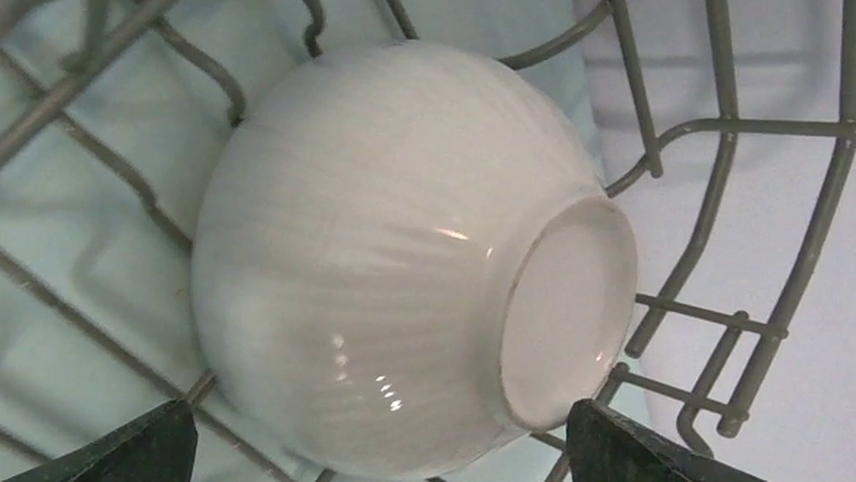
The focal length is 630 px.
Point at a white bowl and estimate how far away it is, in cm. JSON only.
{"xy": [414, 254], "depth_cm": 11.9}
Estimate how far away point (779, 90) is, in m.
0.206
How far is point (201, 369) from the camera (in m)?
0.162
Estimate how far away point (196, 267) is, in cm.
14.1
